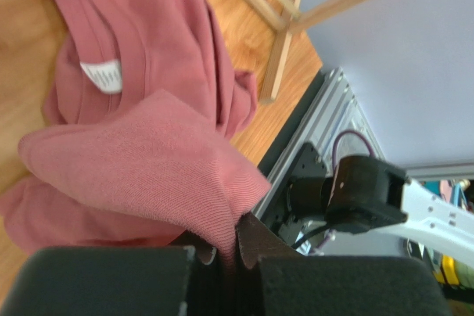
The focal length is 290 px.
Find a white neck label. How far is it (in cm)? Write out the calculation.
Pixel: (103, 75)
Endpoints: (100, 63), (103, 92)
Span in pixels = sqrt((103 - 100)^2 + (92 - 63)^2) = 29 px
True span: about 2.5 cm
Depth = focal length * true span / span in pixels = 290 * 2.5 / 29 = 25.0 cm
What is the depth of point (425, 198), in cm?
32.2
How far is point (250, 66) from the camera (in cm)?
40.3
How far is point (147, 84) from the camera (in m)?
0.255
